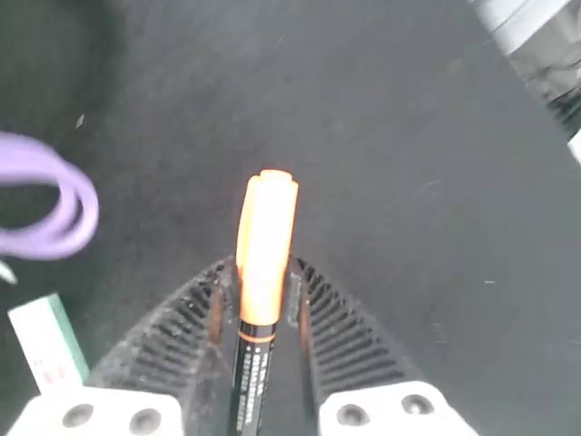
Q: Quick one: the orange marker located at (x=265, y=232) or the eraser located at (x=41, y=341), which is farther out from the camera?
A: the eraser
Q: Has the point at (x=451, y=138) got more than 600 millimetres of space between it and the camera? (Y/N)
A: N
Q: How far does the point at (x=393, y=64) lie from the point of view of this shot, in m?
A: 0.263 metres
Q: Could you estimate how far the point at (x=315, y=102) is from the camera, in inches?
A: 9.8 inches
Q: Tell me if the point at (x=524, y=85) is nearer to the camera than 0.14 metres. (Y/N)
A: N
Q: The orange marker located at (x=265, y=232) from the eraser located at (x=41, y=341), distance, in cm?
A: 13.0 centimetres
